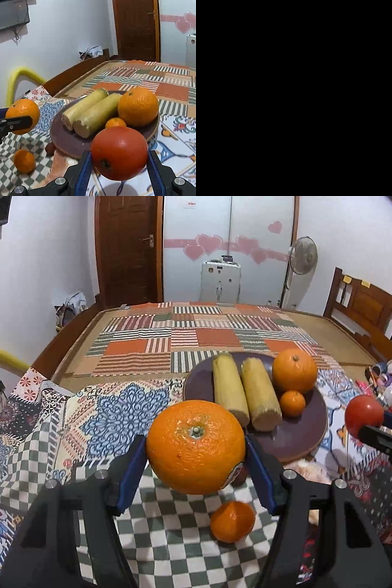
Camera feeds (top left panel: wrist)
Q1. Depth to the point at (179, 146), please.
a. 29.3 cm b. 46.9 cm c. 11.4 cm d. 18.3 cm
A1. d.

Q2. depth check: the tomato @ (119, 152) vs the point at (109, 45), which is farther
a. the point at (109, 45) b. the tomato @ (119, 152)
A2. a.

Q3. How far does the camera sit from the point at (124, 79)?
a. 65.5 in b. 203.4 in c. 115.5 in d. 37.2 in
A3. d.

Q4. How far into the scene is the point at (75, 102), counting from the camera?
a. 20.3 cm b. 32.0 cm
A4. b.

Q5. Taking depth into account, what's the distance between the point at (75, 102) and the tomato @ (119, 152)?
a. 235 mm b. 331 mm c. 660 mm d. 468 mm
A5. a.

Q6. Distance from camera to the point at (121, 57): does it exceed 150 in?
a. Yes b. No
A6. b.

